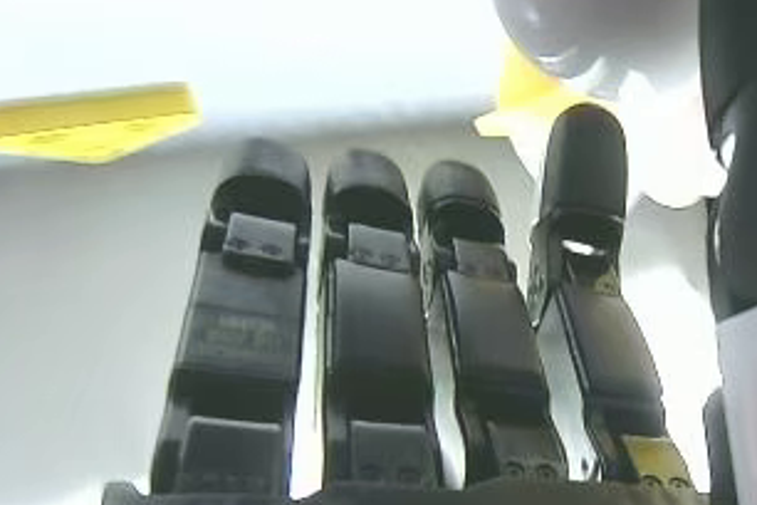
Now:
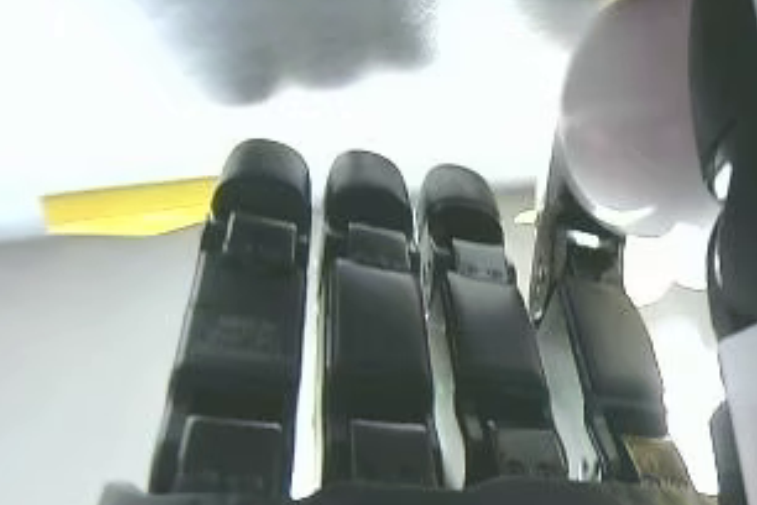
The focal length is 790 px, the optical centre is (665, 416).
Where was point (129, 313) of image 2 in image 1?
[92, 253]
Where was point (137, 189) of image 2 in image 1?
[82, 104]
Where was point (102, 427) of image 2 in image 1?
[68, 370]
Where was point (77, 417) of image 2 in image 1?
[42, 360]
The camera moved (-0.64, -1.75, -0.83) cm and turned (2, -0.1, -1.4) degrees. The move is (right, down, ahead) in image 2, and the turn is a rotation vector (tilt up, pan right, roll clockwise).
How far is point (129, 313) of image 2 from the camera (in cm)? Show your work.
In image 1: (92, 253)
Lens distortion: too large to triangulate
Estimated depth ≈ 31.4 cm
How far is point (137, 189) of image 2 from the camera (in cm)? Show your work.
In image 1: (82, 104)
Lens distortion: too large to triangulate
Estimated depth ≈ 22.3 cm
